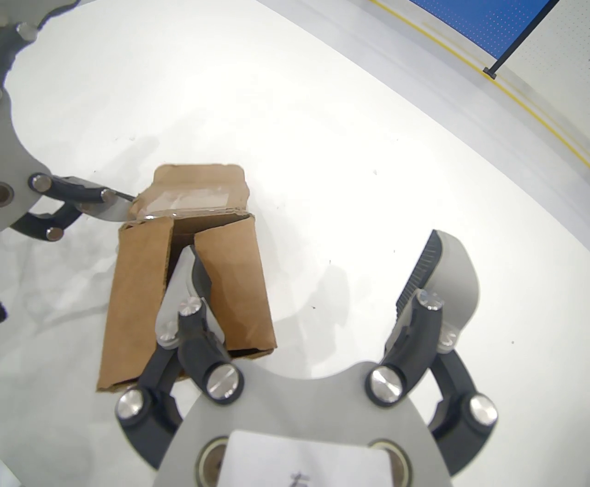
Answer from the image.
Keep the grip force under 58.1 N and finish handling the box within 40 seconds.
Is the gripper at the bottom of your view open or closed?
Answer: The gripper is open, with its two fingers spread wide apart.
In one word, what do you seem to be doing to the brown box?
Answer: Opening
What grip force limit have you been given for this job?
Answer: 58.1 N
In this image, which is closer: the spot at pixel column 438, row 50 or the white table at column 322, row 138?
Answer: The white table at column 322, row 138.
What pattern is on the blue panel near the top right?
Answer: Small, evenly spaced dots
